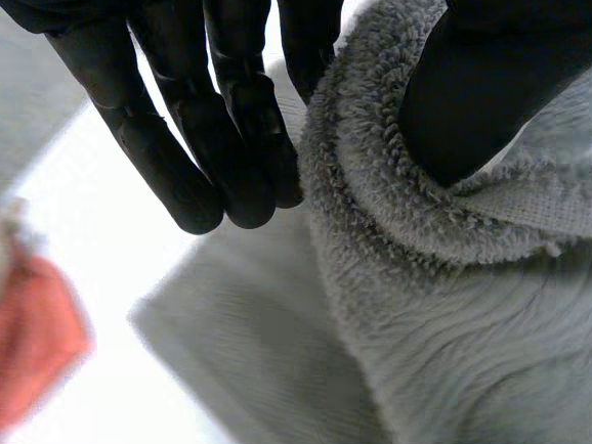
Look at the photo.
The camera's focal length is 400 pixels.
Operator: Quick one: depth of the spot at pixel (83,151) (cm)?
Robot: I'd say 53.0 cm.
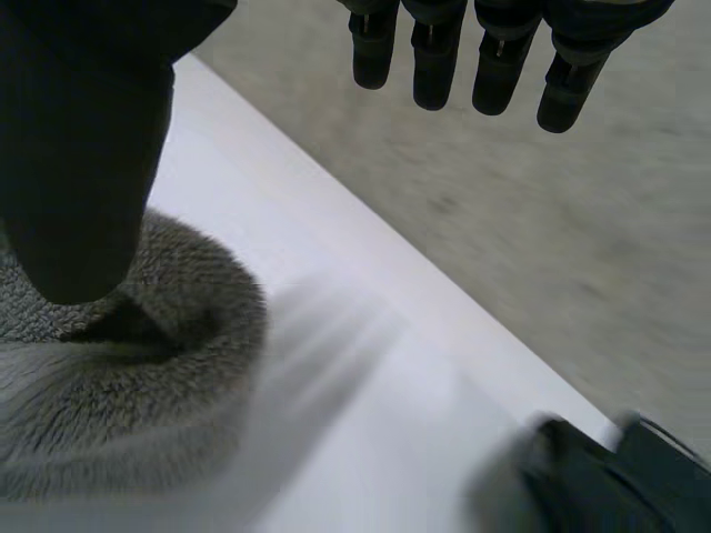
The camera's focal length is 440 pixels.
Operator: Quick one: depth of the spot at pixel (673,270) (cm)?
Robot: I'd say 49.1 cm.
